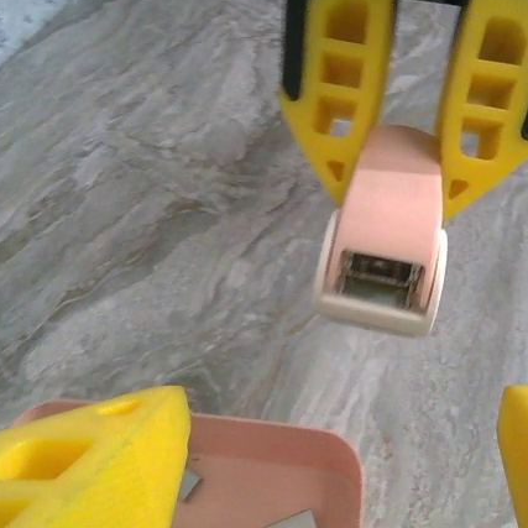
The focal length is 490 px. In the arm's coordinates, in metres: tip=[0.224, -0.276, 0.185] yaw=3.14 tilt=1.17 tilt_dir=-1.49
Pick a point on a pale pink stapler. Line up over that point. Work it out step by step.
Pale pink stapler: at (381, 273)
Spot straight below the gripper: below the image
Gap right in the image ≈ 0.010 m
Gap up in the image ≈ 0.028 m
Image right, in the arm's axes = (cos(yaw), sin(yaw)) = (cos(3.14), sin(3.14)) = (-1.000, 0.002)
Image up, in the arm's axes = (-sin(yaw), cos(yaw)) = (-0.002, -1.000)
Move = gap right · image right + gap up · image up = 0.010 · (-1.000, 0.002) + 0.028 · (-0.002, -1.000) = (-0.010, -0.028) m
New position = tip + move = (0.224, -0.276) + (-0.010, -0.028) = (0.214, -0.304) m
Distance to move = √((-0.010)² + (-0.028)²) = 0.030 m
Lined up to begin with (within 0.02 m)? 0.030 ≥ 0.02, so no
